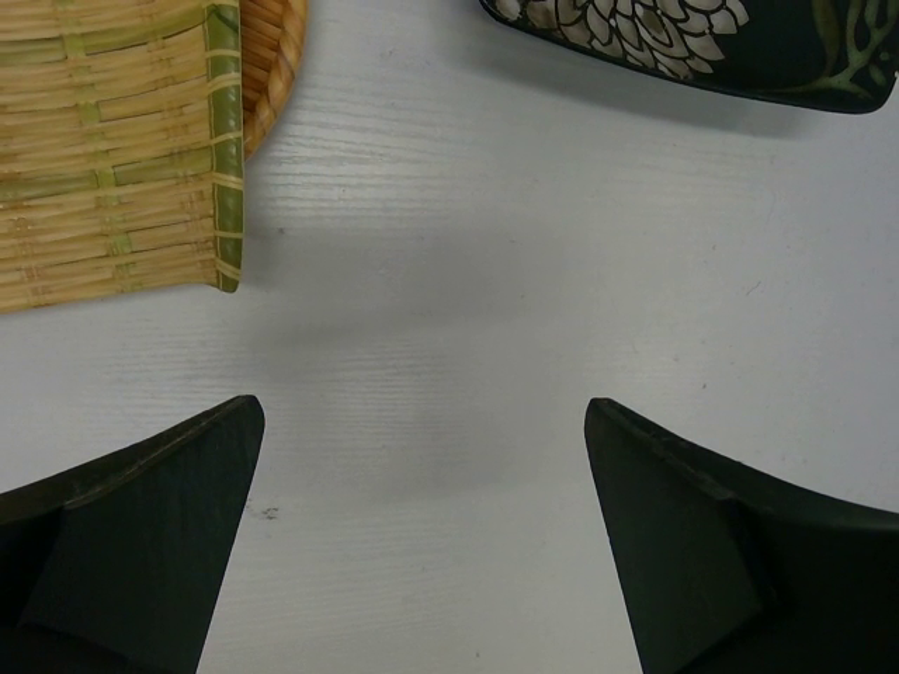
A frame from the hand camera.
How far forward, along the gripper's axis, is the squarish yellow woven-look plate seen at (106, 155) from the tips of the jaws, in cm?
Roughly 8 cm ahead of the tips.
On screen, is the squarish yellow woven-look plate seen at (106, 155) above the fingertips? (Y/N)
Y.
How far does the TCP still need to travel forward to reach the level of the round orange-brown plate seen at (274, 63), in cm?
Looks like 12 cm.
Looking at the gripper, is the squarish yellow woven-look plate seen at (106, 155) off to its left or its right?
Left, no doubt.
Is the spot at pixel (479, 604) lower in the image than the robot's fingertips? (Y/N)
Y.
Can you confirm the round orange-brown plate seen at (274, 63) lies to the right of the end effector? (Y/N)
N
